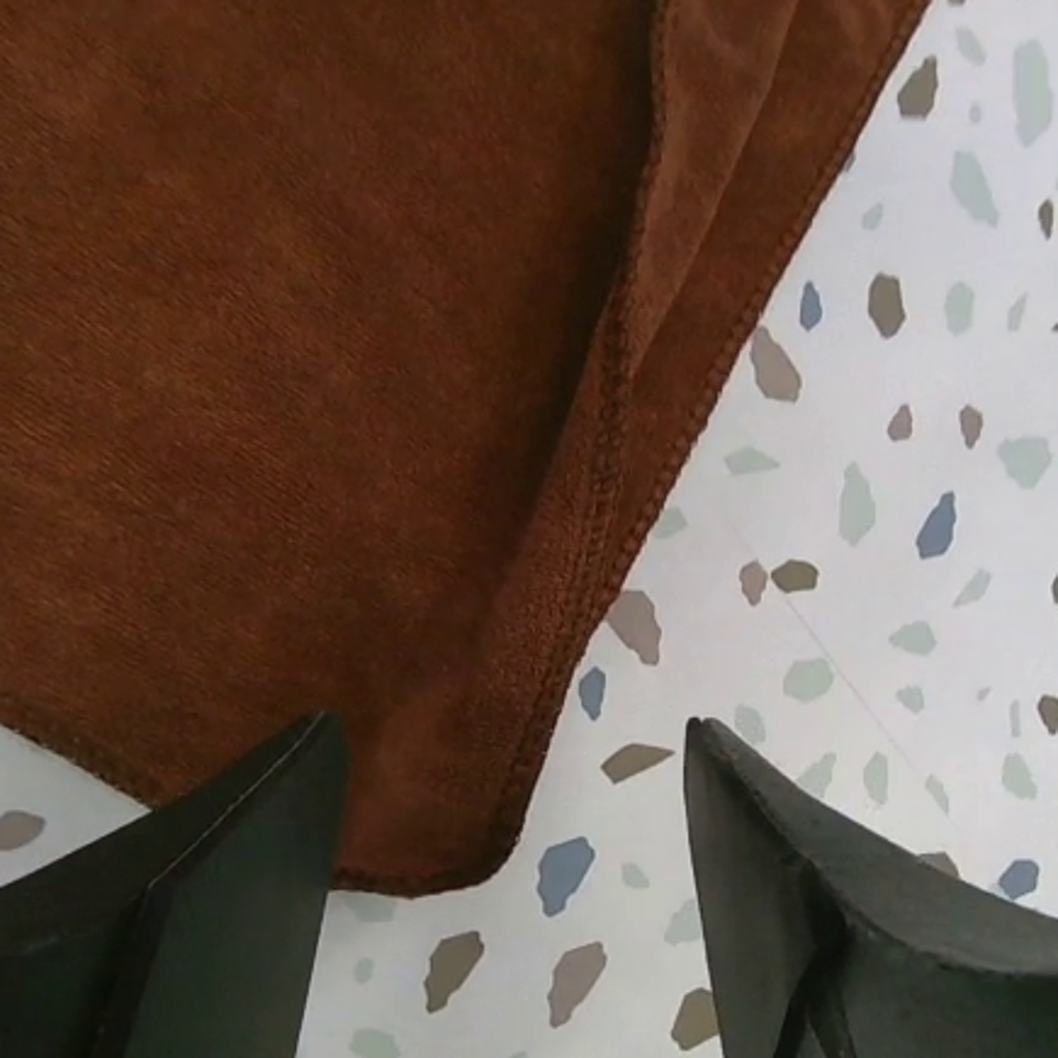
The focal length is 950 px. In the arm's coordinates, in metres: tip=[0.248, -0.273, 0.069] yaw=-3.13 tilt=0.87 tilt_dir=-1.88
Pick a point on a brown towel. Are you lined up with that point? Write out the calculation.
Brown towel: at (251, 351)
Spot straight below the gripper: (432, 690)
Offset right in the image: about -0.036 m
Offset up in the image: about 0.067 m
Image right, in the arm's axes = (cos(yaw), sin(yaw)) = (cos(-3.13), sin(-3.13)) = (-1.000, -0.012)
Image up, in the arm's axes = (-sin(yaw), cos(yaw)) = (0.012, -1.000)
Move = offset right * image right + offset up * image up = -0.036 * (-1.000, -0.012) + 0.067 * (0.012, -1.000) = (0.037, -0.067) m
Target = tip + move = (0.248, -0.273) + (0.037, -0.067) = (0.285, -0.340) m
Length of the move = sqrt(0.037^2 + (-0.067)^2) = 0.077 m
Lined up (within 0.02 m)? 0.077 >= 0.02, so no
